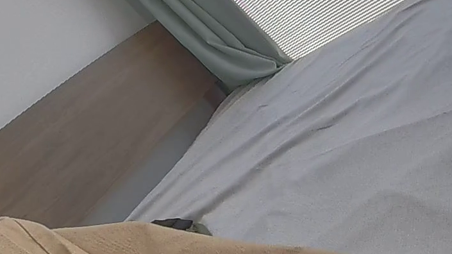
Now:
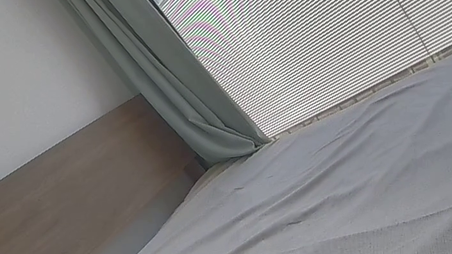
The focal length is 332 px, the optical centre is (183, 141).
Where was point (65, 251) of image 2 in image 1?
[90, 181]
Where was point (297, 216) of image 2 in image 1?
[328, 121]
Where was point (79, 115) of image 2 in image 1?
[93, 46]
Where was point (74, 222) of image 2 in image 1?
[96, 151]
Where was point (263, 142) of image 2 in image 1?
[286, 62]
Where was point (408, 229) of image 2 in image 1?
[450, 119]
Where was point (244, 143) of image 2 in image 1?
[266, 64]
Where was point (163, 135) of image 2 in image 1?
[181, 61]
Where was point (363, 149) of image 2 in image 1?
[392, 52]
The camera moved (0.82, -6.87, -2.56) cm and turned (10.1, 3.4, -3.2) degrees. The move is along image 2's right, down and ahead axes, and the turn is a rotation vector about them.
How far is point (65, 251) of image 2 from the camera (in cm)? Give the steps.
In image 1: (90, 181)
Lens distortion: too large to triangulate
Depth: about 104.1 cm
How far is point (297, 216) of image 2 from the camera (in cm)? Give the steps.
In image 1: (328, 121)
Lens distortion: too large to triangulate
Depth: about 65.9 cm
